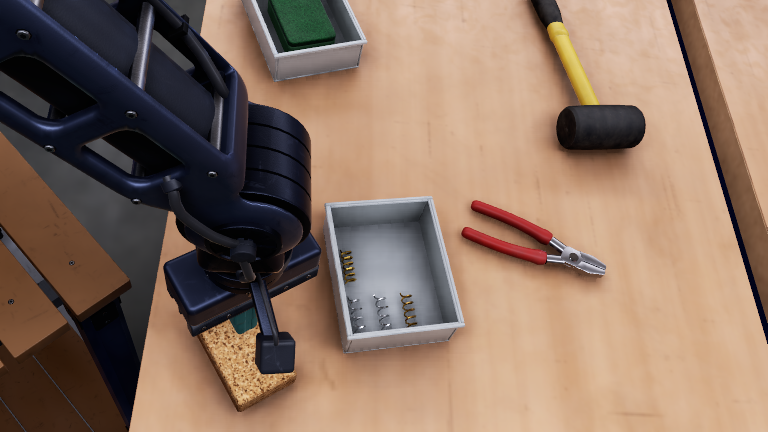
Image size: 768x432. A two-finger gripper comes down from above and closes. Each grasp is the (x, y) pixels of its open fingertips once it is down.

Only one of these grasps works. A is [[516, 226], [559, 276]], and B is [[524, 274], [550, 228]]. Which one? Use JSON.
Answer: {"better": "B", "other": "finger_hits_object"}

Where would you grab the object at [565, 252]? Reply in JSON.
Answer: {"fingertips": [[526, 271], [539, 224]]}

